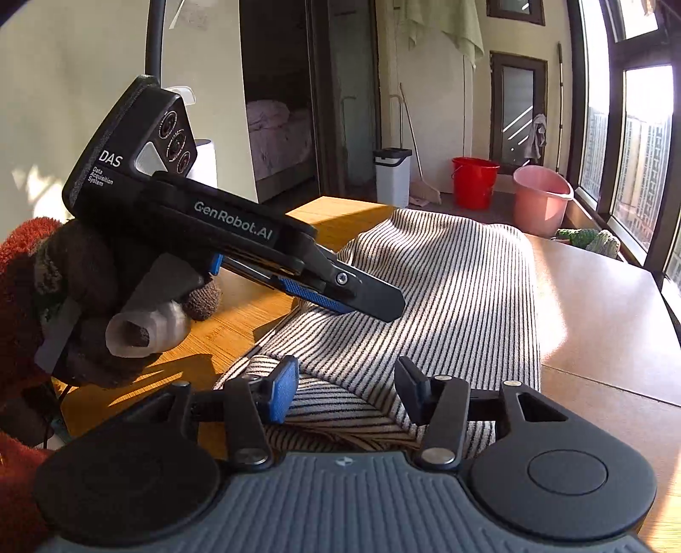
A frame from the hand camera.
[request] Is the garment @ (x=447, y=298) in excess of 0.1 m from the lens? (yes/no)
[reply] yes
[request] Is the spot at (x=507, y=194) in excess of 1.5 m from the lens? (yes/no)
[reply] yes
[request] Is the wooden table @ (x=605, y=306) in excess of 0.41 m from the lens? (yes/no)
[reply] no
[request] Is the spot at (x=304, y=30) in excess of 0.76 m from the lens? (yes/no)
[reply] yes
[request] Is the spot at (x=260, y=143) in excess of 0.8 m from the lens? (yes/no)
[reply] yes
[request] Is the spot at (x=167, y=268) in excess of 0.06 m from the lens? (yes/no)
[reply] yes
